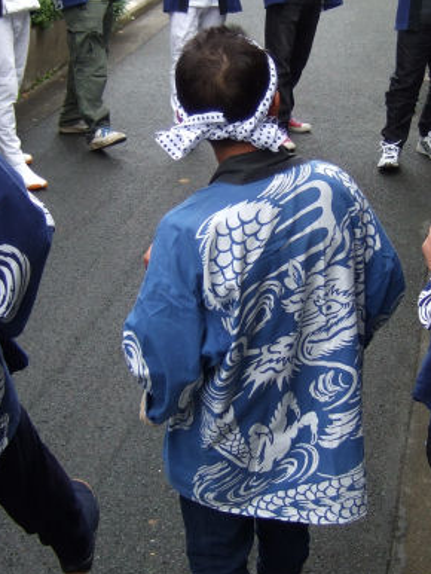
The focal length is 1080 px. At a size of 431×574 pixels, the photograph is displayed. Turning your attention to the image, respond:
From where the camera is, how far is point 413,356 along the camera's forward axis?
4546 mm

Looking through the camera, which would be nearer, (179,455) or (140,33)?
(179,455)

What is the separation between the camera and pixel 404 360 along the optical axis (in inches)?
178

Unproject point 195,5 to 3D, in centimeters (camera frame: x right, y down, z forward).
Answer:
(-13, -181, 687)

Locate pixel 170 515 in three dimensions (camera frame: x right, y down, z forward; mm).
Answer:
(-143, 724, 3517)

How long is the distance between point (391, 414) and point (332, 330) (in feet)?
6.21

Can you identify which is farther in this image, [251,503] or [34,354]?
[34,354]

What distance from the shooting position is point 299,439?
240 cm

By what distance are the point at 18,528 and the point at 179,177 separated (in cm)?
326

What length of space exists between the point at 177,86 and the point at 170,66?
244 inches

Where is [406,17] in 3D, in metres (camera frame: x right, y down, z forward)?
(1.13, -1.60, 6.31)

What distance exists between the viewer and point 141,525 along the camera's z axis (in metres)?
3.46

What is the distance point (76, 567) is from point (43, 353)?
1.57 m

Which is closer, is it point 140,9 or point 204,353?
point 204,353

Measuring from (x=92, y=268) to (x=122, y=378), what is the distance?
104cm

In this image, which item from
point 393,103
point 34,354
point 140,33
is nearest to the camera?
point 34,354

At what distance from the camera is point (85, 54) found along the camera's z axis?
6.72 m

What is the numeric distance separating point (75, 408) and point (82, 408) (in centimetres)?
3

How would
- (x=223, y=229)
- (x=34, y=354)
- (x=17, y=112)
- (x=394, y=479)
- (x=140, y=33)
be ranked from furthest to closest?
(x=140, y=33) > (x=17, y=112) > (x=34, y=354) > (x=394, y=479) > (x=223, y=229)

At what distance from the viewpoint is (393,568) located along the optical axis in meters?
3.29

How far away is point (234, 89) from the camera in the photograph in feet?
7.15

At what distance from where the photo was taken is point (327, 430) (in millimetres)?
2386

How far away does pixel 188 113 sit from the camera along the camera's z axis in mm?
2241
